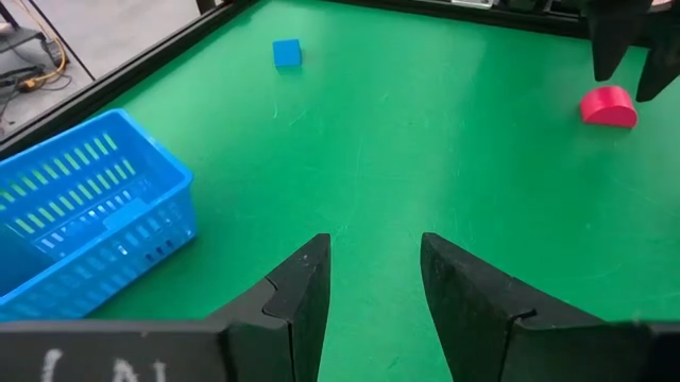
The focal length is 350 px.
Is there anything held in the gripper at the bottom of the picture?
No, nothing.
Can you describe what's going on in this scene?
A green work surface is seen from just behind a pair of black gripper fingers. A blue plastic basket sits at the left, a small blue cube lies toward the back, and a red, rounded block is at the right. Another dark gripper reaches in from the top right, close to the red block.
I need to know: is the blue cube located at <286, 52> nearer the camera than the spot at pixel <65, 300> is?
nope
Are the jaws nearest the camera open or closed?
Open.
